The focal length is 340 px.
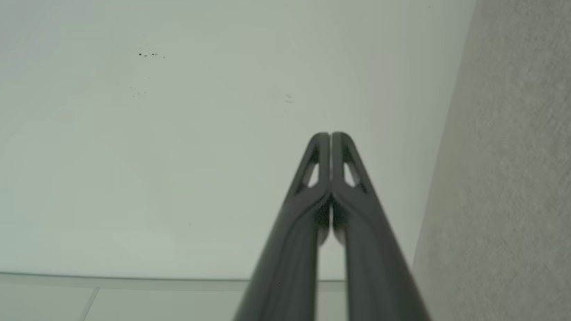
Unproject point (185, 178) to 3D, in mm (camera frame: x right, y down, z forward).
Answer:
(-191, 33, 697)

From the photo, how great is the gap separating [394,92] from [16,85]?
0.639 meters

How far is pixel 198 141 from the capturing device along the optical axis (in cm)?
64.2

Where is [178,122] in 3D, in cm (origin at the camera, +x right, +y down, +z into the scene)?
(-18.7, -6.9, 62.2)

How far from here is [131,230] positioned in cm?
79.5

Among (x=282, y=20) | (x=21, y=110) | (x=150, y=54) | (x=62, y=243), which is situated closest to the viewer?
(x=282, y=20)

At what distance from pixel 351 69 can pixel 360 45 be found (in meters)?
0.041

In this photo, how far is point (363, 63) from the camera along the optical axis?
52.3cm

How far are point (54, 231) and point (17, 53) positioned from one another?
1.342ft

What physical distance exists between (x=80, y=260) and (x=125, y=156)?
1.132ft

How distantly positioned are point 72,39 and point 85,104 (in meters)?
0.115

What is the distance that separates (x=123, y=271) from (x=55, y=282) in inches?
6.28

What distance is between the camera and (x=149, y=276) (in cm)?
88.2

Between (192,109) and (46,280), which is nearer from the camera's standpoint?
(192,109)

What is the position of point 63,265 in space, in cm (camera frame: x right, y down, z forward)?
(-51.2, 24.2, 87.2)

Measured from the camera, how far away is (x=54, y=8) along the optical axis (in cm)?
52.2

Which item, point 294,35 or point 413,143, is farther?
point 413,143

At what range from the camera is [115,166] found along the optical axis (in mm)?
693

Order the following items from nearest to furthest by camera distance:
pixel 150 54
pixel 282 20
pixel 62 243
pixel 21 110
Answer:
pixel 282 20
pixel 150 54
pixel 21 110
pixel 62 243

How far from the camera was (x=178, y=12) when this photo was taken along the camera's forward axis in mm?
510

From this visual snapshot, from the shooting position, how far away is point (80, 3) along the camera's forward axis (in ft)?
1.692

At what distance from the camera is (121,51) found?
1.819 ft

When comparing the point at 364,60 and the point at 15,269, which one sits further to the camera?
the point at 15,269
